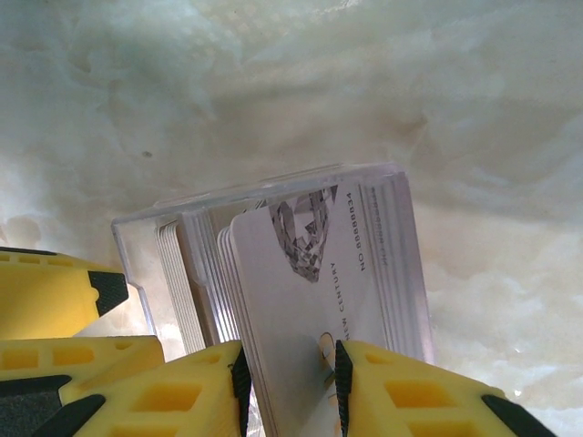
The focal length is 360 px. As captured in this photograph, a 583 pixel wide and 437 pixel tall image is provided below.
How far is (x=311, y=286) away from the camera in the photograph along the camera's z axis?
10.2 centimetres

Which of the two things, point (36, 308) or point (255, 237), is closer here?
point (255, 237)

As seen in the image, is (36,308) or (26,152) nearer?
(36,308)

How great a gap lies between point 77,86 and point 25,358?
0.438ft

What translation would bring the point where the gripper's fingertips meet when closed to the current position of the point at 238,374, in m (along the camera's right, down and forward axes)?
(-0.013, -0.001, -0.013)

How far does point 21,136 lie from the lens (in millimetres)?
189

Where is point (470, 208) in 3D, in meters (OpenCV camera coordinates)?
(0.066, -0.005, 0.132)

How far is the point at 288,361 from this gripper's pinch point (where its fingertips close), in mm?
2

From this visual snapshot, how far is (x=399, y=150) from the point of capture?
0.14 meters

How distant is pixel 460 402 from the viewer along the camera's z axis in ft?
0.20

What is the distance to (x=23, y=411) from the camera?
0.258ft

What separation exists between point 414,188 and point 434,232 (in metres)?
0.02

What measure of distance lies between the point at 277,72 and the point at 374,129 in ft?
0.15

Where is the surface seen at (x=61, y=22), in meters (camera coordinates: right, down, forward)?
(-0.109, -0.095, 0.168)

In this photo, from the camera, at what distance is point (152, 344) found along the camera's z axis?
0.378 feet

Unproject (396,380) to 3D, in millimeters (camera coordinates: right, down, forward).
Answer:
(21, 31, 70)

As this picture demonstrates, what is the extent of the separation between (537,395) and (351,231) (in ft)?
0.33

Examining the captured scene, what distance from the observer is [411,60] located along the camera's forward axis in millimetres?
128

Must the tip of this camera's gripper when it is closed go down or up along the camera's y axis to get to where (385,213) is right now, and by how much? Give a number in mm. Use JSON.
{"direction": "up", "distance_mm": 39}

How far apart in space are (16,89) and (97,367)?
167 mm

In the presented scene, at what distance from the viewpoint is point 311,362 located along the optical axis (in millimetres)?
101

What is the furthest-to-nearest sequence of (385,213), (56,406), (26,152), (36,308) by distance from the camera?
(26,152)
(36,308)
(385,213)
(56,406)

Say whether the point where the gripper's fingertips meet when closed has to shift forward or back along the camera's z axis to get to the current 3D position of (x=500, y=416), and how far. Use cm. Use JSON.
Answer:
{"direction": "back", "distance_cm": 3.6}

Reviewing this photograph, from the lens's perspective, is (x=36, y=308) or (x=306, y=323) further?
(x=36, y=308)

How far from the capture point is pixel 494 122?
4.88 inches

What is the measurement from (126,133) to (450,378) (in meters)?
0.17

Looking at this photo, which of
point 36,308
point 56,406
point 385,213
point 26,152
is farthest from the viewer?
point 26,152
